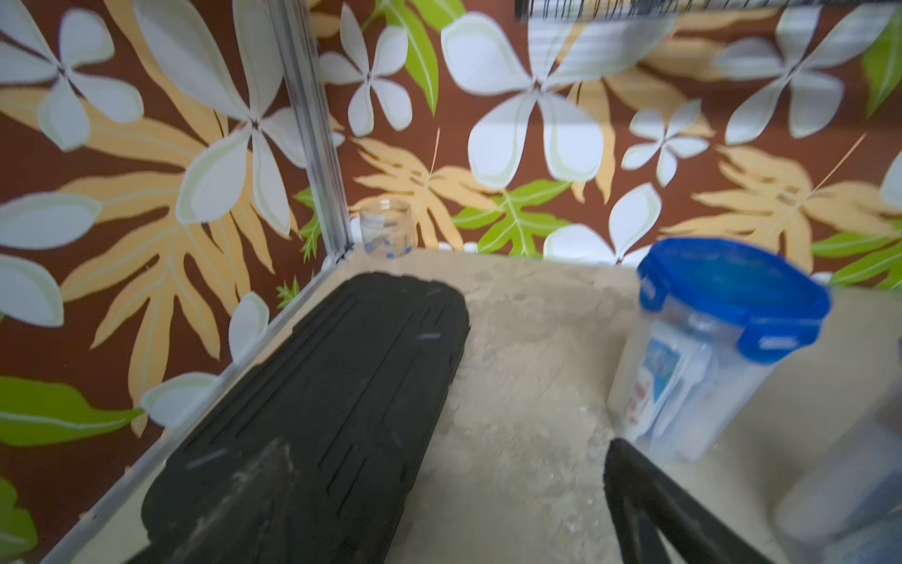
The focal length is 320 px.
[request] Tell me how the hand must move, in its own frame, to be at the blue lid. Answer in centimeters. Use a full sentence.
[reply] In gripper coordinates, the offset from the fingertips to the blue lid is 15.6 centimetres right, 0.8 centimetres up and 9.5 centimetres forward.
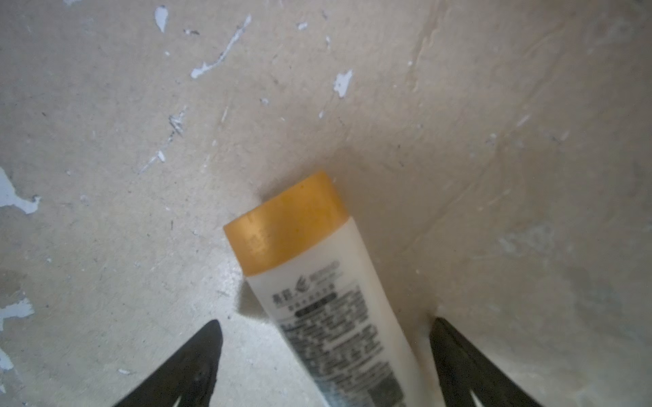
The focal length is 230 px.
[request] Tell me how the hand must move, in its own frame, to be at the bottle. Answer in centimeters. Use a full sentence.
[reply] In gripper coordinates, the offset from the fingertips to the bottle is 0.9 centimetres left, 4.5 centimetres up and 0.5 centimetres back.
